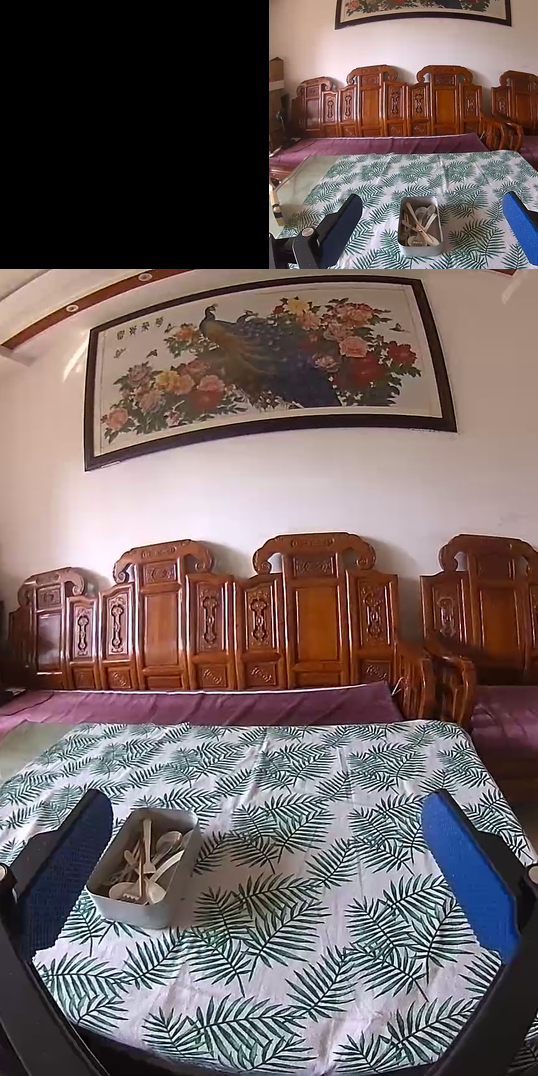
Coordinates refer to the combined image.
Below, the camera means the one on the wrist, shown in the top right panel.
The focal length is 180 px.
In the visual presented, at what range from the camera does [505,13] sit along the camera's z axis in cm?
123.7

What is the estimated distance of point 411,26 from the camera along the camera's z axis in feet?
4.823

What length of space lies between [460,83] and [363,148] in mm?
1043

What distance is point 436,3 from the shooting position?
1.333m

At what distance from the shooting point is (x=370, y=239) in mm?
465

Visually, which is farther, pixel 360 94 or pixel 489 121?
pixel 360 94

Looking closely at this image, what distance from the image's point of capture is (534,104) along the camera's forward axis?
1416 millimetres

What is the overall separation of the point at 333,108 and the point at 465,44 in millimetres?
1467

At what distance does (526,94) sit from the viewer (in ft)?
4.664

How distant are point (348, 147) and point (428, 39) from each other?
1.232 m

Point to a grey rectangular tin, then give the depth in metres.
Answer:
(420, 226), 0.481 metres

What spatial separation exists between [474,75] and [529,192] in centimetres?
127.2

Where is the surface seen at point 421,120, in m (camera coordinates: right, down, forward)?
(0.163, -0.133, 1.614)

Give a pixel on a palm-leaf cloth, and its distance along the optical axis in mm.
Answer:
[433, 176], 775 mm

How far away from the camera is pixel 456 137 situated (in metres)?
1.500

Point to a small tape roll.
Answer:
(277, 209)

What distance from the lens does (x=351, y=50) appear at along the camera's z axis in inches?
63.37

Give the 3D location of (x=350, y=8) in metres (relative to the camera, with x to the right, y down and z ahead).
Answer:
(-0.620, -1.326, 1.445)

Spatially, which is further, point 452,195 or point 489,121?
point 489,121

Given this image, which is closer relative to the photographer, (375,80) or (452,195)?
(452,195)
